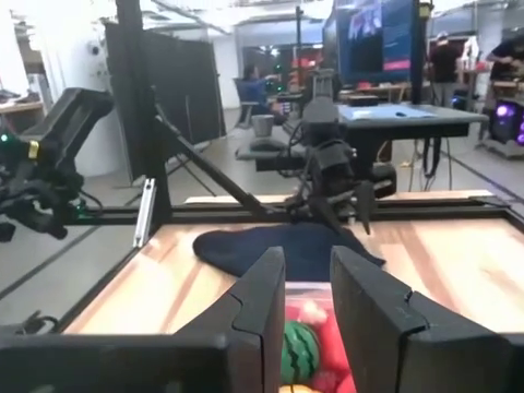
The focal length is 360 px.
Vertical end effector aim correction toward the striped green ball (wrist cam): Down
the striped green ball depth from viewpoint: 34.3 cm
